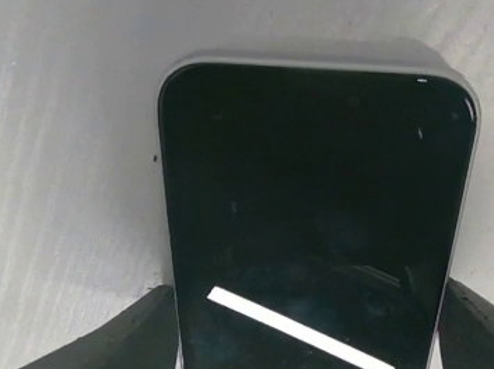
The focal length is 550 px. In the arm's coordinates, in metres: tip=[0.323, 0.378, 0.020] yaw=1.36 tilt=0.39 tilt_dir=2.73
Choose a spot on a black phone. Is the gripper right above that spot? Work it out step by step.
Black phone: at (305, 277)
Spot straight below the gripper: (308, 292)
Gap right in the image ≈ -0.001 m
Gap up in the image ≈ 0.011 m
Image right, in the arm's axes = (cos(yaw), sin(yaw)) = (cos(1.36), sin(1.36)) = (0.209, 0.978)
Image up, in the arm's axes = (-sin(yaw), cos(yaw)) = (-0.978, 0.209)
Move = gap right × image right + gap up × image up = -0.001 × (0.209, 0.978) + 0.011 × (-0.978, 0.209) = (-0.011, 0.001) m
Goal = tip + move = (0.323, 0.378) + (-0.011, 0.001) = (0.312, 0.379) m
Distance to move = √((-0.011)² + 0.001²) = 0.011 m
Lined up (within 0.02 m)? 0.011 < 0.02, so yes
